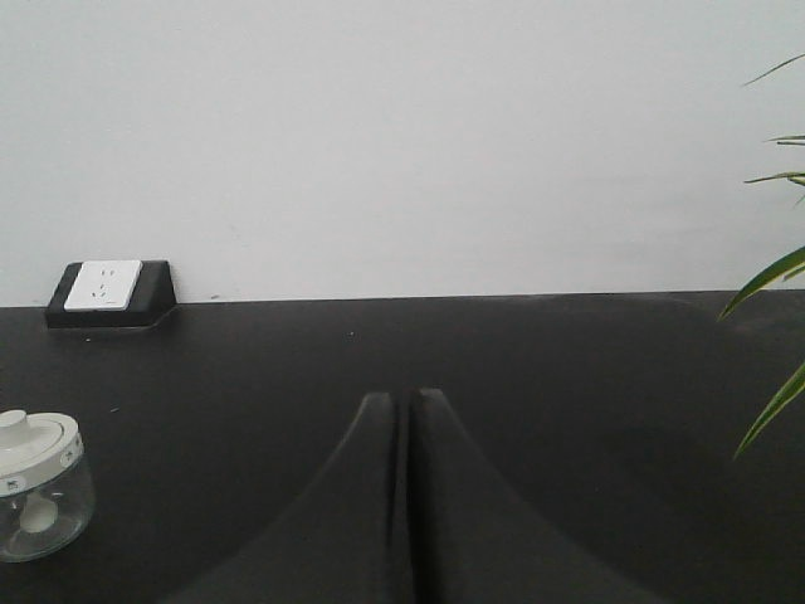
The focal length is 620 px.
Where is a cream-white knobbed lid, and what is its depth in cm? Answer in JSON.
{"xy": [40, 443], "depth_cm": 43.6}
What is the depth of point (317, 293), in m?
0.917
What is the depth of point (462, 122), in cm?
82.9
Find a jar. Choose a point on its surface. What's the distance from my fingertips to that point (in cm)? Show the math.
Where the fingertips would meet: pixel (403, 434), depth ≈ 12.0 cm
Jar: pixel (45, 481), depth ≈ 42.3 cm
Ahead = object depth - fingertip depth = 42.3 - 12.0 = 30.3 cm
Right of the fingertips ≈ -24.3 cm
Down from the fingertips ≈ 10.7 cm
Distance = sqrt(ahead^2 + right^2 + down^2) = sqrt(30.3^2 + (-24.3)^2 + 10.7^2) = 40.3 cm
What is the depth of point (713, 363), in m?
0.686
